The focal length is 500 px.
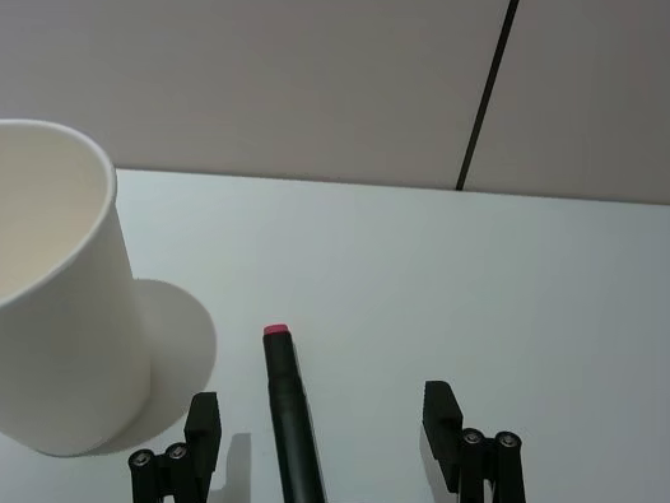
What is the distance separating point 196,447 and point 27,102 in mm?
247

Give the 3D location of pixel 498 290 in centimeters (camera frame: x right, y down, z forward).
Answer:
(8.7, 2.1, 27.3)

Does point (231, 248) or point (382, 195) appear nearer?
point (231, 248)

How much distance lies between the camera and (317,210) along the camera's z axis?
11.95 inches

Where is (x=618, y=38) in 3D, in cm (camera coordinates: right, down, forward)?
(13.5, -10.2, 24.5)

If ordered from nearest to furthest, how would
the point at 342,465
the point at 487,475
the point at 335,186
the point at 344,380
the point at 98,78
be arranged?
the point at 487,475, the point at 342,465, the point at 344,380, the point at 98,78, the point at 335,186

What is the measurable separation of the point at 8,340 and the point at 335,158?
21.5 centimetres

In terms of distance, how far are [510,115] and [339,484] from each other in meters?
0.209

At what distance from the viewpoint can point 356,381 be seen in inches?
9.45

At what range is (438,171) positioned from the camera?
30.9 cm

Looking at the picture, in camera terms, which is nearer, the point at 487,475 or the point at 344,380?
the point at 487,475

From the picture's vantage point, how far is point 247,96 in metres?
0.278

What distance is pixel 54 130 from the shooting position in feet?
0.534

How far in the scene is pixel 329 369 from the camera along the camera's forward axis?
0.243 m

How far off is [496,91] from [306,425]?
0.639ft

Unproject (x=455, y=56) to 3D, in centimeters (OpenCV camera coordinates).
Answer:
(6.0, -9.8, 25.5)

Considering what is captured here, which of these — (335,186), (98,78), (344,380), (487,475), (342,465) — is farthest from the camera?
(335,186)

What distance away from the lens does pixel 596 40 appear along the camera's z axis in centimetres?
24.6

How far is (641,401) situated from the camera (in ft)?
0.784

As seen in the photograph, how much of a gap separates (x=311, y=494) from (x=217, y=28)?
0.721 feet

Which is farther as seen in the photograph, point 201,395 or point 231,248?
point 231,248

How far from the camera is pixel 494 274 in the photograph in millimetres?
280
